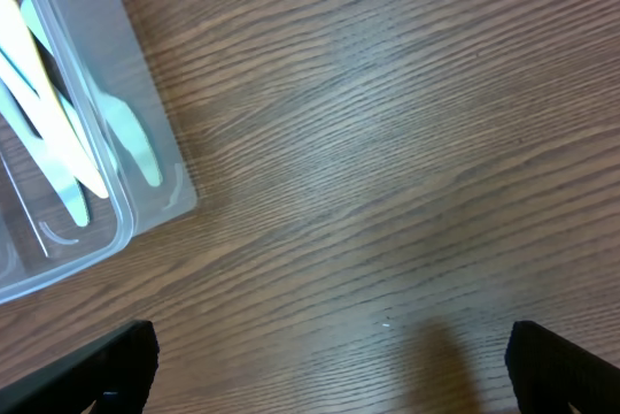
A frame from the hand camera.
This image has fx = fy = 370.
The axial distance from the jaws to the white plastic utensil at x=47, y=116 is 22.6 cm.
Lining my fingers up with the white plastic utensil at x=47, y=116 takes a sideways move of 22.5 cm left.
